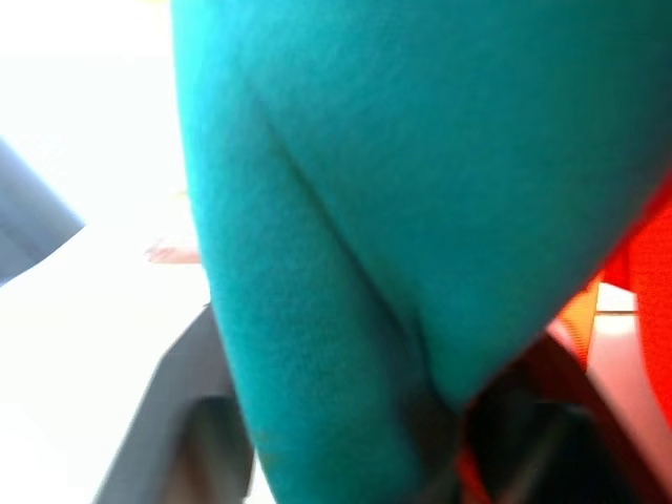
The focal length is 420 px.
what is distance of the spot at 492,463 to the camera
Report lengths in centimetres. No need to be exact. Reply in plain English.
Along the camera's viewing axis, the spot at 492,463 is 7 centimetres out.
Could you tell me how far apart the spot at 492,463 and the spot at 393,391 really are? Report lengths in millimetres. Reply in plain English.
In the real scene, the spot at 492,463 and the spot at 393,391 are separated by 26 millimetres, point to point.
